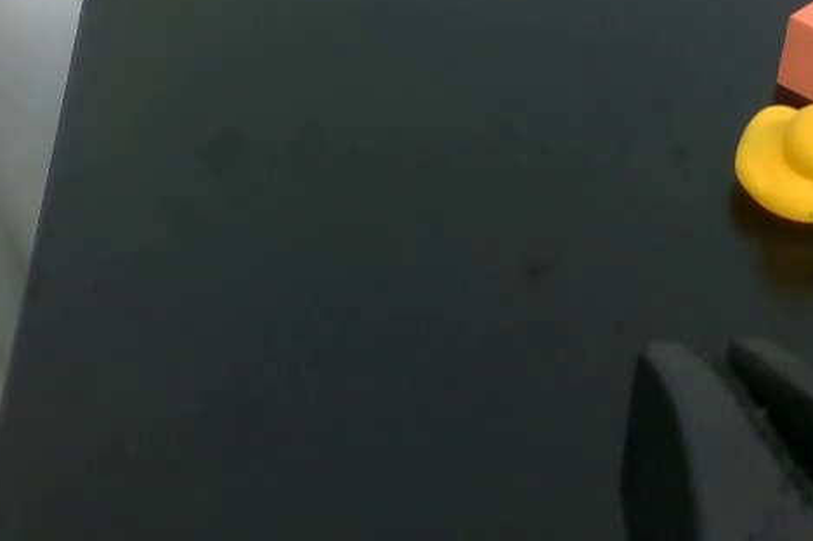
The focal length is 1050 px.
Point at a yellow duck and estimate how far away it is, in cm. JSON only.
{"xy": [794, 167], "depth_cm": 42.0}
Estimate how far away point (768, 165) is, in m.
0.43
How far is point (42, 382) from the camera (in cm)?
40.9
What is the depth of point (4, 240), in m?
0.82
